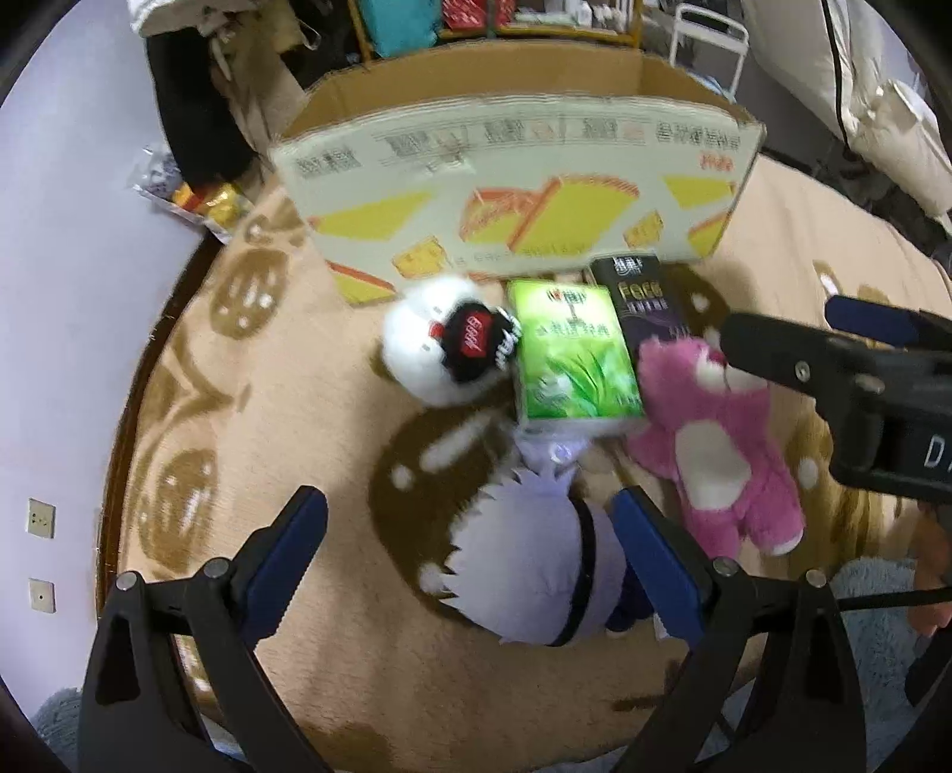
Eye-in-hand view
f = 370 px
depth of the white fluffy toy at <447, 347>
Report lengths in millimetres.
158 millimetres.
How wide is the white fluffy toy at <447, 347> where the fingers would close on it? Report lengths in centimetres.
6.0 centimetres.
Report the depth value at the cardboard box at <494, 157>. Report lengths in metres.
0.133 metres.
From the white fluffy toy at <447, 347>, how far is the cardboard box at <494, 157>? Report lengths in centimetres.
8.6 centimetres.
